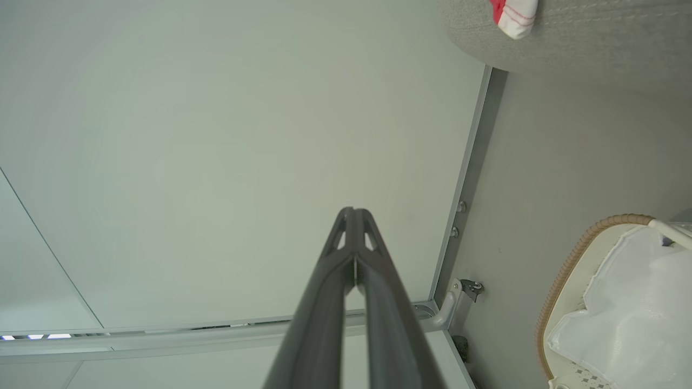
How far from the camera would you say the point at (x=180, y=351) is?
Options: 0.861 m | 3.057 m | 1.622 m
0.861 m

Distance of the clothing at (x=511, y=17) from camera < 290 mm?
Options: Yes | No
Yes

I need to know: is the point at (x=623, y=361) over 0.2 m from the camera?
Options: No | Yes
Yes

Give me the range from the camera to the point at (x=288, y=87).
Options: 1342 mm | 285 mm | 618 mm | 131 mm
618 mm

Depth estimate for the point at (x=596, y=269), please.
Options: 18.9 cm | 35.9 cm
35.9 cm

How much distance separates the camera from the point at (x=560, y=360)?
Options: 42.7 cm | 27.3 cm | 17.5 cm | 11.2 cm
42.7 cm

